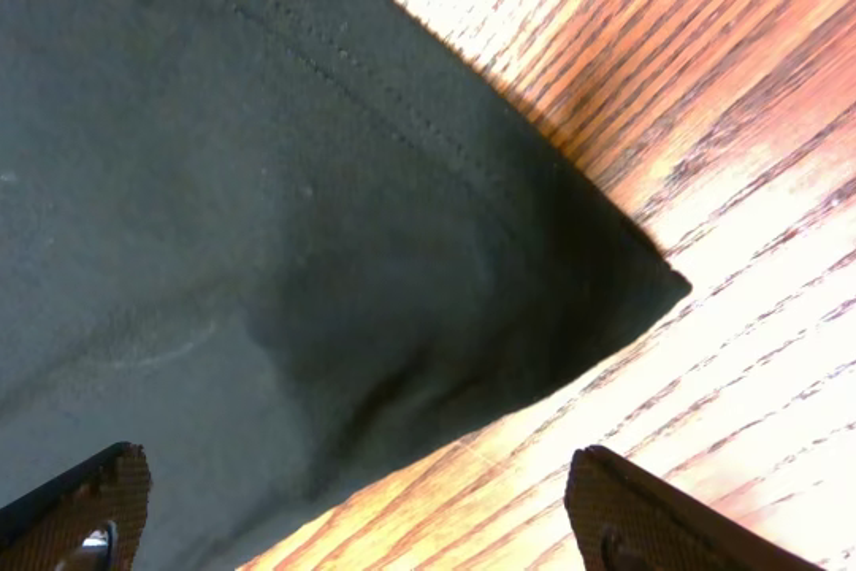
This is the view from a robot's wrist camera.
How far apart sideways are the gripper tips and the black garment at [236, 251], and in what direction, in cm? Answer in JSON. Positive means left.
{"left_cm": 3.0}

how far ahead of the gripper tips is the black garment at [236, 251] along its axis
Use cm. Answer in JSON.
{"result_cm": 4.9}

